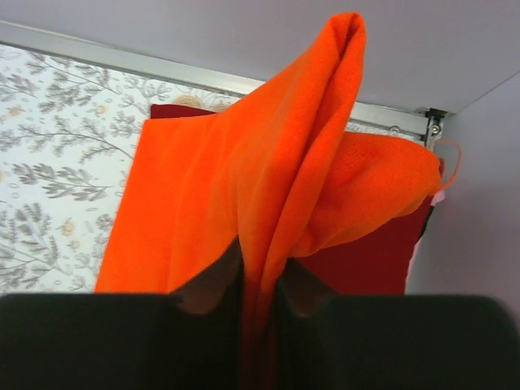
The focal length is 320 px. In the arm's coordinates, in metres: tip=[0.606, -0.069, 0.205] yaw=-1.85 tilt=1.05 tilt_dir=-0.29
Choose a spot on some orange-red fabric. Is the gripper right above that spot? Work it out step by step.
Orange-red fabric: at (268, 171)
Spot straight below the gripper: (257, 239)
Error right in the picture ≈ 0.003 m
Error up in the picture ≈ 0.018 m
Picture right, in the arm's axes = (cos(yaw), sin(yaw)) = (cos(-1.85), sin(-1.85)) = (-0.276, -0.961)
Picture up, in the arm's axes = (-sin(yaw), cos(yaw)) = (0.961, -0.276)
Move = error right * picture right + error up * picture up = 0.003 * (-0.276, -0.961) + 0.018 * (0.961, -0.276) = (0.016, -0.008) m
Target = tip + move = (0.606, -0.069) + (0.016, -0.008) = (0.622, -0.077) m
Distance to move = sqrt(0.016^2 + (-0.008)^2) = 0.018 m
Lined up (within 0.02 m)? 0.018 < 0.02, so yes
